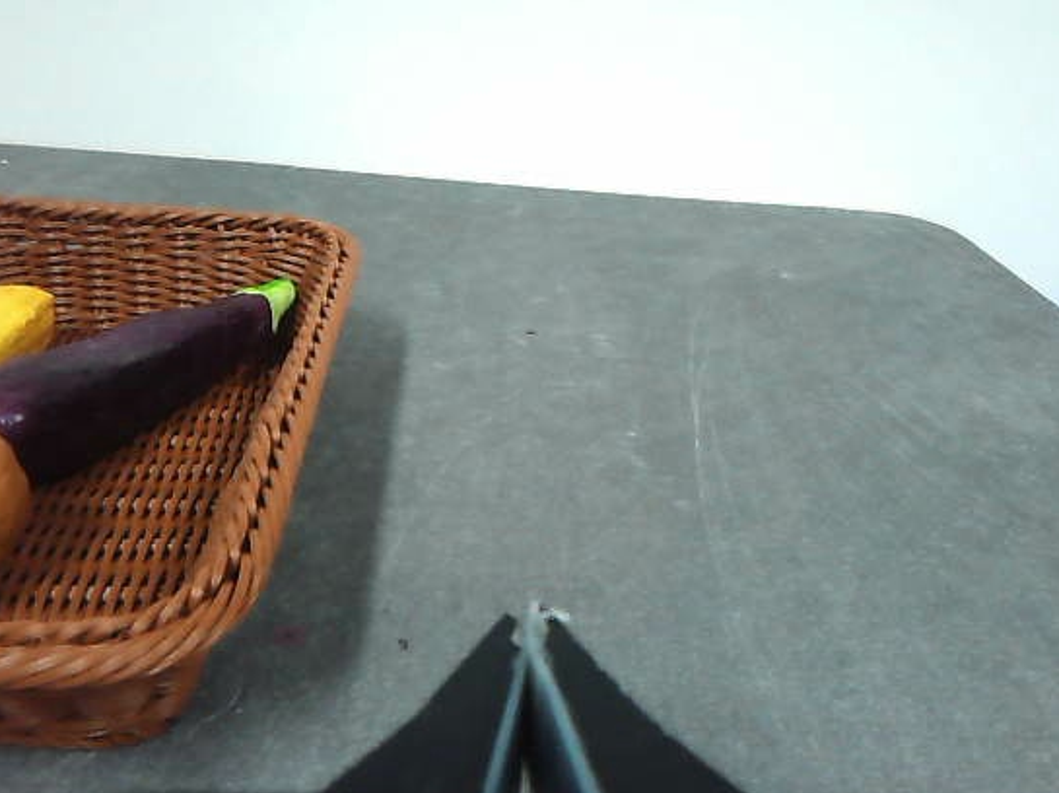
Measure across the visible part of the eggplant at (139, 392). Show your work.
Physical span ≈ 4.0 cm
Opposite edges: (117, 327), (152, 429)
Span in pixels = √((152 - 117)² + (429 - 327)²) = 108 px
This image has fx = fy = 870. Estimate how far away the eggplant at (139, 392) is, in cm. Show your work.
Distance from the camera = focal length · physical span / span in pixels = 870 · 4.0 / 108 = 32.2 cm
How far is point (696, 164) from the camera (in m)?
0.710
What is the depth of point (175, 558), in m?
0.298
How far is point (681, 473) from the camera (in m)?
0.383
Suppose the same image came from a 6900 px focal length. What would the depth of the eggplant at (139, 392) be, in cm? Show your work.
Distance from the camera = focal length · physical span / span in pixels = 6900 · 4.0 / 108 = 255.6 cm
